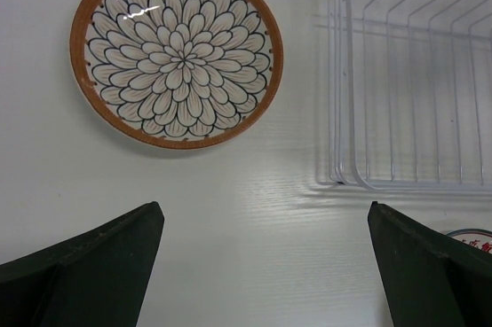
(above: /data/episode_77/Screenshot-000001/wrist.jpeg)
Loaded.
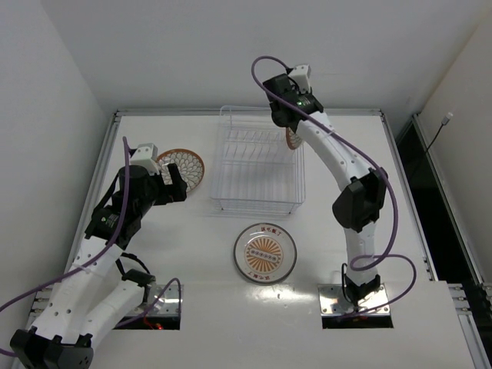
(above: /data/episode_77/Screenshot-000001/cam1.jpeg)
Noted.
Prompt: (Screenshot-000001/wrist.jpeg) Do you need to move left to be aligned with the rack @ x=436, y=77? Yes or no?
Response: no

